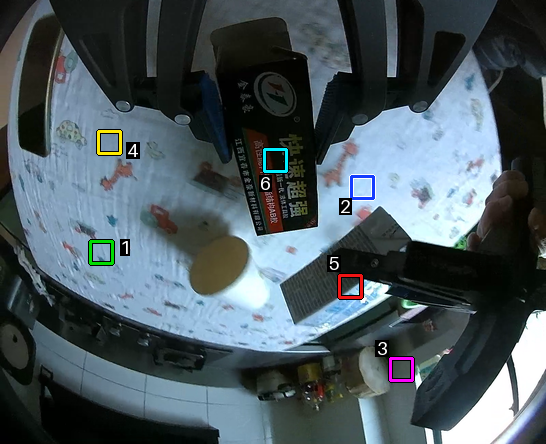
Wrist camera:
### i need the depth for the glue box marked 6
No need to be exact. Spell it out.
eleven centimetres

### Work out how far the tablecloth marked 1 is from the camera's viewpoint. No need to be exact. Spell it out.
twenty-three centimetres

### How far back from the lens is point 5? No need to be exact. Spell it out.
thirteen centimetres

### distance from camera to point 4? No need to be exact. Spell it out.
fourteen centimetres

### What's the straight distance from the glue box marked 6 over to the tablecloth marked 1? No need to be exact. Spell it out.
thirty centimetres

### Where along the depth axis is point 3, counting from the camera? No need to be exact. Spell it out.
seventy-nine centimetres

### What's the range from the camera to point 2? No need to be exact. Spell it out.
twenty-one centimetres

